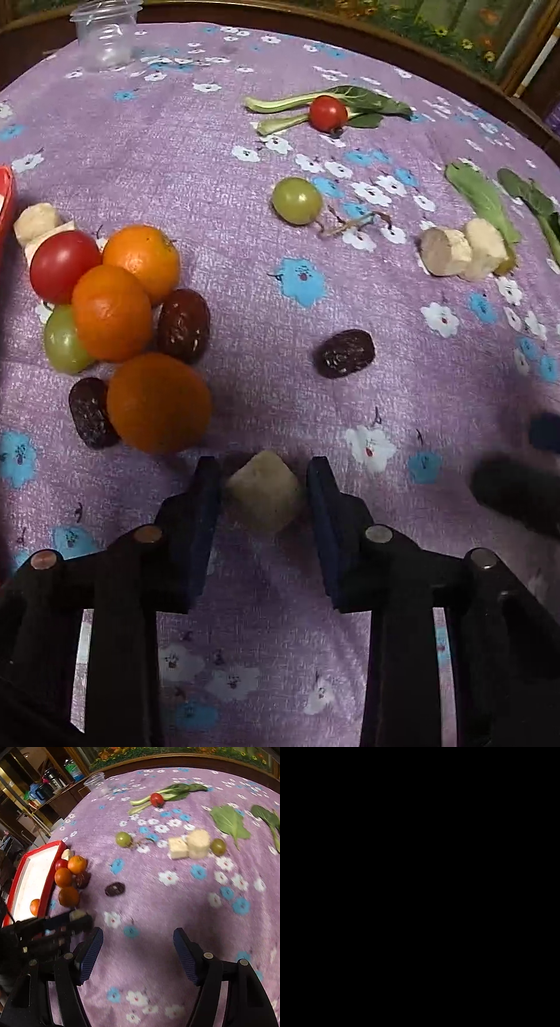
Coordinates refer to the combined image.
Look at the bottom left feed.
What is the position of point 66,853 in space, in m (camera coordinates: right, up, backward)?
(-0.159, 0.076, -0.252)

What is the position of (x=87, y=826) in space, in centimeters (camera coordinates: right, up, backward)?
(-13.7, 16.2, -30.6)

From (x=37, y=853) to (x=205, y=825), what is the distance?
0.433 meters

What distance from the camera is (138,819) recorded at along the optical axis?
0.251 meters

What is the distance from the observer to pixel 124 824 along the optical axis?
25.8 centimetres

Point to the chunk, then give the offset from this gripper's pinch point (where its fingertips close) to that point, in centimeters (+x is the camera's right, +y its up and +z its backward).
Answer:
(77, 914), offset (-8.8, 0.6, -4.5)

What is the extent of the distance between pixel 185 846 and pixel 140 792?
0.273 m

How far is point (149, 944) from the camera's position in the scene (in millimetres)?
147

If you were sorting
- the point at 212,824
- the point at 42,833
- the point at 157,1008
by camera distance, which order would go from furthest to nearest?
the point at 42,833
the point at 212,824
the point at 157,1008

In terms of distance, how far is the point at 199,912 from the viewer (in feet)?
0.480

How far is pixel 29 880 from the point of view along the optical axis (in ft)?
0.933

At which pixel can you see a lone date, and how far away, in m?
[115,888], 0.179 m

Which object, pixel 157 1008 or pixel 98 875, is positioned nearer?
pixel 157 1008

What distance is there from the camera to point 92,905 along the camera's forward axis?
0.635 ft

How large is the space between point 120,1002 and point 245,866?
0.254 meters

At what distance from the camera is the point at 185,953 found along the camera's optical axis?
0.269 ft

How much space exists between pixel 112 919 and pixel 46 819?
2.222 meters

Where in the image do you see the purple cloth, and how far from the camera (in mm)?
(177,911), 155 mm

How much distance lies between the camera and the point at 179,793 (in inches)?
10.01

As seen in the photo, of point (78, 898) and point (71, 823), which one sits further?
point (71, 823)
